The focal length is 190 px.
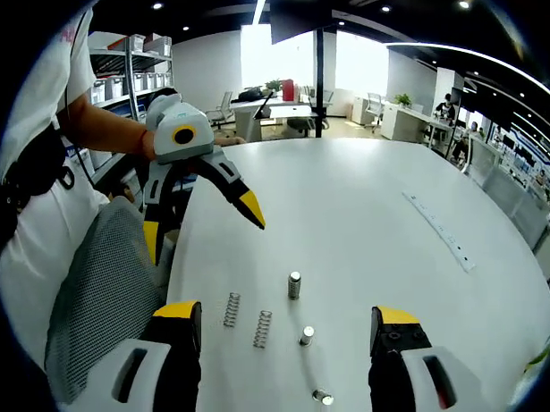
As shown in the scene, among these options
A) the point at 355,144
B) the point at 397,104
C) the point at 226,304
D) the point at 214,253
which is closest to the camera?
the point at 226,304

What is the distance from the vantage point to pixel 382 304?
8.77 inches

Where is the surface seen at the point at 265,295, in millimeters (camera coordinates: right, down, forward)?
(-15, 129, 253)

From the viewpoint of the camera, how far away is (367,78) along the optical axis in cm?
350.3

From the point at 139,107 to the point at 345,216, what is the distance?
2.57 meters

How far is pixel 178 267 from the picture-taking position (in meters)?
0.29

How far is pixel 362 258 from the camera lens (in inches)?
11.55

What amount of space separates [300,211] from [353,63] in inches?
189.90

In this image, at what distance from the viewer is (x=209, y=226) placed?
37.3 cm

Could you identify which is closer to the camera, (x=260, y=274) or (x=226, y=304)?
(x=226, y=304)

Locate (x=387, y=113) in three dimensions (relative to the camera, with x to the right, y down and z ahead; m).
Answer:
(2.286, -1.960, 3.071)

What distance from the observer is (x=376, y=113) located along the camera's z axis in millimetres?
3423

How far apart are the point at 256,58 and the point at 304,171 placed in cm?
395.9

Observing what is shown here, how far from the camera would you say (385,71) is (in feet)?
10.97

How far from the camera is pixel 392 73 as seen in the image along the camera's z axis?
10.856ft

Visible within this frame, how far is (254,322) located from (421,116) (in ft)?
13.53

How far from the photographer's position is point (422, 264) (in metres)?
0.27

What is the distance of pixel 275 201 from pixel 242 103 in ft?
7.19

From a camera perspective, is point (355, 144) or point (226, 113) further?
point (226, 113)

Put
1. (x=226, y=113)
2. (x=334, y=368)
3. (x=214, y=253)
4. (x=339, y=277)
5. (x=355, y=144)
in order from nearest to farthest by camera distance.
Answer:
(x=334, y=368) → (x=339, y=277) → (x=214, y=253) → (x=355, y=144) → (x=226, y=113)

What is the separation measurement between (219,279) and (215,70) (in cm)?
429.5

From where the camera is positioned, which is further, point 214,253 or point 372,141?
point 372,141

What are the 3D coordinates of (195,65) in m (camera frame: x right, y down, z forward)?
(-1.700, -3.008, 2.954)
